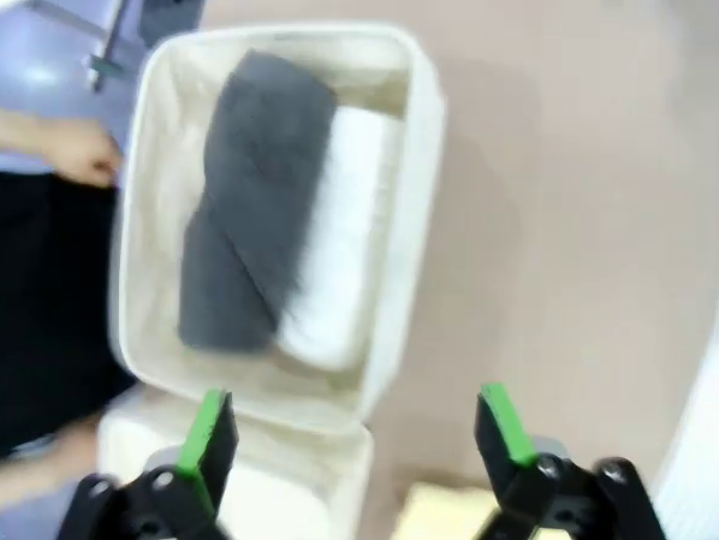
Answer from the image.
From the lens, the white towel at (340, 238) is about 31.1 centimetres away.
From the lens, the spot at pixel (712, 220) is about 31.6 centimetres away.
From the lens, the spot at pixel (580, 158) is about 34.2 centimetres away.
From the lens, the spot at pixel (182, 250) is about 37.7 centimetres away.
From the lens, the spot at pixel (129, 213) is about 31.6 centimetres away.
